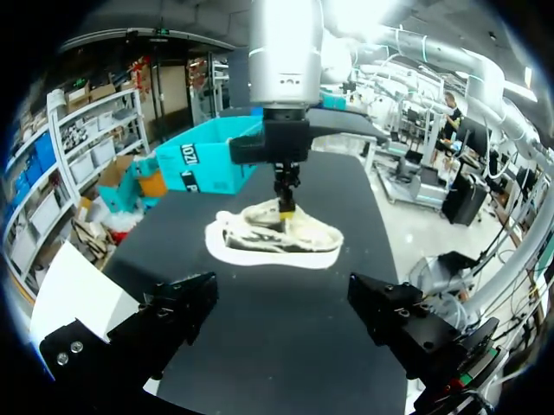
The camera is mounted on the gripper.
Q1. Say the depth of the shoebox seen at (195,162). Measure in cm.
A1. About 46.4 cm from the camera.

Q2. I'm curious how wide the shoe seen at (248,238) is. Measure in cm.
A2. About 12.1 cm, judging by the image.

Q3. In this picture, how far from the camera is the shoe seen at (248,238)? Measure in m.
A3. That's 0.304 m.

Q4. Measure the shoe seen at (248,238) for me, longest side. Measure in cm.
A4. It's about 26.4 cm long.

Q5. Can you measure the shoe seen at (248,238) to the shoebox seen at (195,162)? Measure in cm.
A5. Around 31.1 cm.

